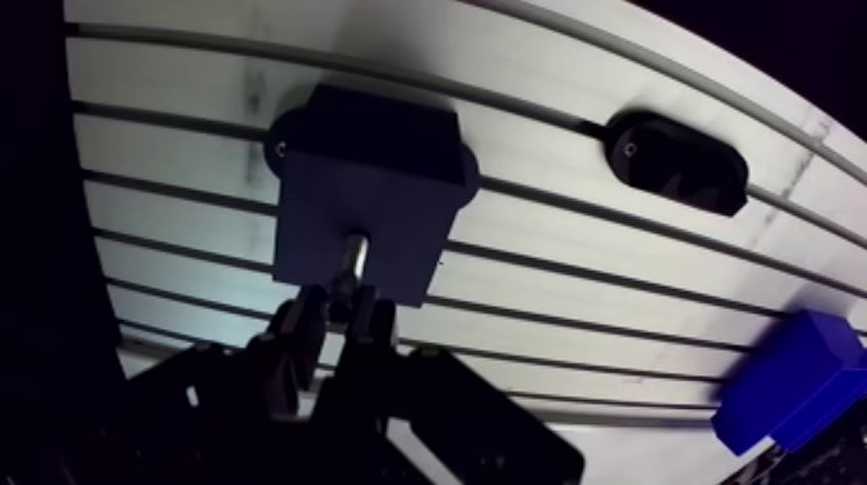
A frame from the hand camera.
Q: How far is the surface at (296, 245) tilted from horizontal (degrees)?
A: 1 degree.
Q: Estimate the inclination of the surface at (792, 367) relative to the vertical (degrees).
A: 0 degrees.
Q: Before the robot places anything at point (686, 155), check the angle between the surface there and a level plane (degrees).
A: 75 degrees.
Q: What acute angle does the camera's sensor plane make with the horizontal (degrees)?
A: 40 degrees.
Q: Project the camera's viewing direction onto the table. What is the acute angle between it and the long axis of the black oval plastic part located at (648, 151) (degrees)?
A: 86 degrees.
